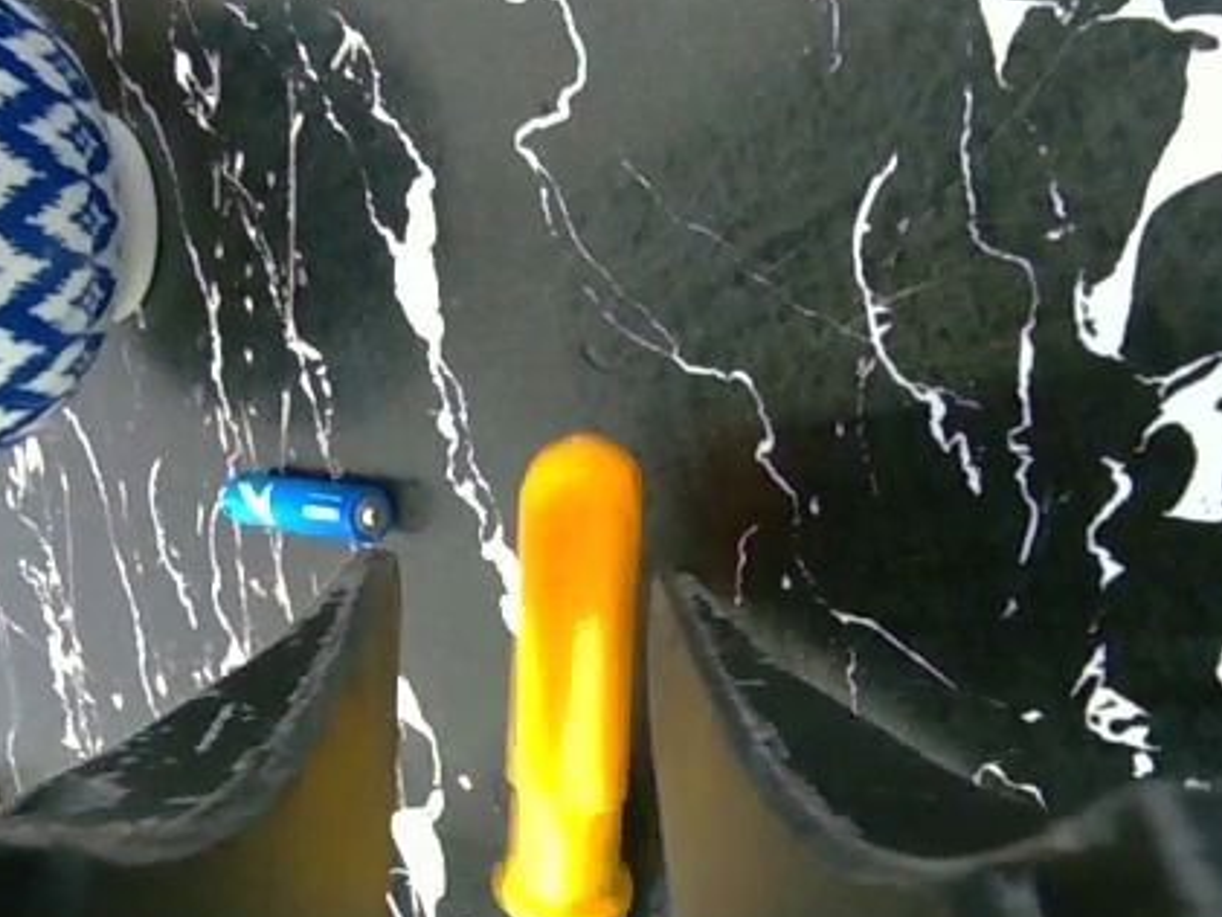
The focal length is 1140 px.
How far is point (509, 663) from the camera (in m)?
0.191
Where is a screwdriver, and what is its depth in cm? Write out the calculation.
Pixel: (570, 677)
Opposite edges: (511, 786), (624, 789)
Size in pixels = √((624 - 511)² + (789 - 786)²) = 113 px
Actual size ≈ 1.6 cm
Depth = focal length · actual size / size in pixels = 1140 · 1.6 / 113 = 16.1 cm
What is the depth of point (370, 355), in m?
0.206
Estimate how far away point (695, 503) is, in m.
0.160
